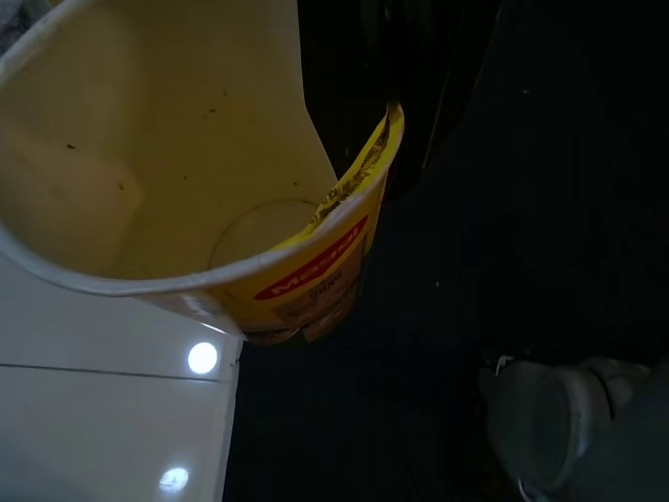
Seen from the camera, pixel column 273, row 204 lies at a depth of 15 cm.
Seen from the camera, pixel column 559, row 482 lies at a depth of 30 cm.
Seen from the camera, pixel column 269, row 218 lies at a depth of 15 cm.
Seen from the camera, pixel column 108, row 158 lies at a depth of 10 cm.
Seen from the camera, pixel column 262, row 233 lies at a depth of 15 cm.
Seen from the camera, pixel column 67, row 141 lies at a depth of 9 cm.
